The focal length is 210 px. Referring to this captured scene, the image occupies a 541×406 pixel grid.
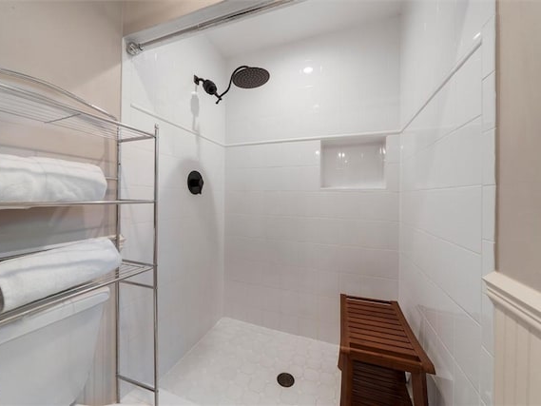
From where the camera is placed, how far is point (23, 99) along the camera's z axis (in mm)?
627

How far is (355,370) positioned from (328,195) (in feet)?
3.46

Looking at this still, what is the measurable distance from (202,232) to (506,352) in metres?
1.51

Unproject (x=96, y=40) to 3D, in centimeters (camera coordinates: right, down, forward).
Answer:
(-76, -71, 89)

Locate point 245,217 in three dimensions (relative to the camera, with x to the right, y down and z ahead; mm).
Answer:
(-218, 123, 1819)

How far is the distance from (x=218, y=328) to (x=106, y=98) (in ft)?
5.67

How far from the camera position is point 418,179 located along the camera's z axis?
111 cm

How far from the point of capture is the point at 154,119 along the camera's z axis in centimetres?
118

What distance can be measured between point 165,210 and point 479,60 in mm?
1441

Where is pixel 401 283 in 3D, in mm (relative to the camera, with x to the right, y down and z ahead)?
(832, 518, 1419)

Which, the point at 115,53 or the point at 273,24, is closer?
the point at 115,53

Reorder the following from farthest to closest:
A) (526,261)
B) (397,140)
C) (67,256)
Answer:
1. (397,140)
2. (67,256)
3. (526,261)

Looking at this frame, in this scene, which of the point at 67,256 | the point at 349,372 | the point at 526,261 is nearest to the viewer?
the point at 526,261

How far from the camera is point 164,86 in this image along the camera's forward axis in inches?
49.2

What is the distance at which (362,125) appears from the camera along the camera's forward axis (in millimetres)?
1542

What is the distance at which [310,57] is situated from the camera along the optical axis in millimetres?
1644

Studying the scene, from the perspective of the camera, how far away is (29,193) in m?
0.55

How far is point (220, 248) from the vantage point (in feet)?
6.00

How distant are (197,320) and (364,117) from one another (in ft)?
6.20

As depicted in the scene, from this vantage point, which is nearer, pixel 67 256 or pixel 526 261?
pixel 526 261

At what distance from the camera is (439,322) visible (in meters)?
0.87

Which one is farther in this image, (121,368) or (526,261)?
(121,368)

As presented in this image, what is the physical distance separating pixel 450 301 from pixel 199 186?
1431mm
